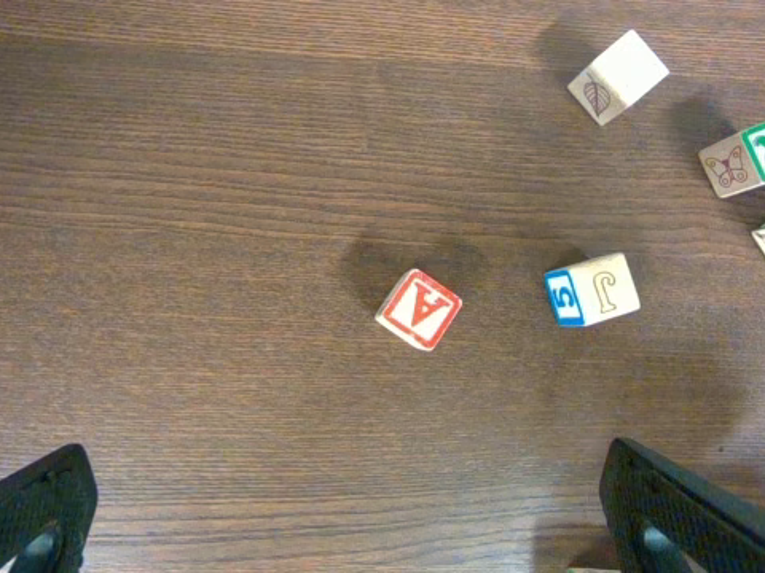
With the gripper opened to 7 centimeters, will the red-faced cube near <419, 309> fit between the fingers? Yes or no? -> yes
